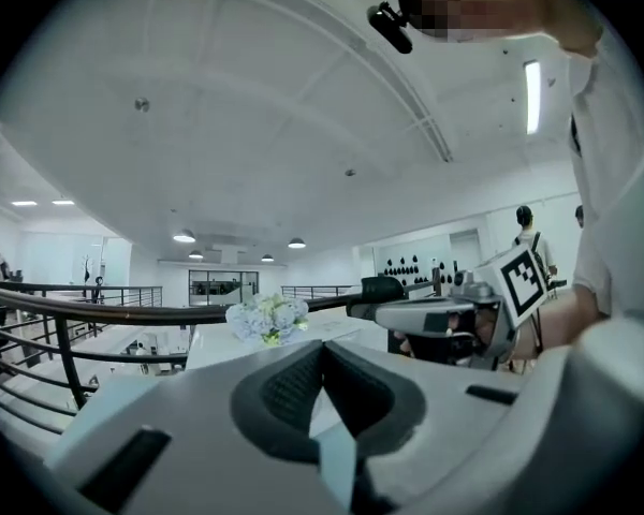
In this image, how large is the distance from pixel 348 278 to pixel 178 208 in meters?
5.56

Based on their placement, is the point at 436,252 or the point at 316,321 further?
the point at 436,252

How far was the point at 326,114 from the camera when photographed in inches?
81.02

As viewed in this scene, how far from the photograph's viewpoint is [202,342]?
0.26m

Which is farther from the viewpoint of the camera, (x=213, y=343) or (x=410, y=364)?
(x=213, y=343)

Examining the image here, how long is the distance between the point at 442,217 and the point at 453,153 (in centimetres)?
143.1

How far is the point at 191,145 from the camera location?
6.941 feet

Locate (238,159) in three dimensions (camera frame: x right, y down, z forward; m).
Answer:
(-1.652, -1.946, 2.733)

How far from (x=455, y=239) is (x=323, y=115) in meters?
5.19

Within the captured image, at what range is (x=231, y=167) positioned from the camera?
2892 mm

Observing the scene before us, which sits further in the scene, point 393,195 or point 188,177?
point 393,195

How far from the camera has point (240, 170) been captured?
300.5cm

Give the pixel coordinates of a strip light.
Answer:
(532, 92)

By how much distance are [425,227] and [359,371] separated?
410.7 centimetres

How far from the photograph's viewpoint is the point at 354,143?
266.2 centimetres

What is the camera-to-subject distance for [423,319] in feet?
0.48

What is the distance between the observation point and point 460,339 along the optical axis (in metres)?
0.14

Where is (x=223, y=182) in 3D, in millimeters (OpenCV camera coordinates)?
(-2281, -1733, 3253)
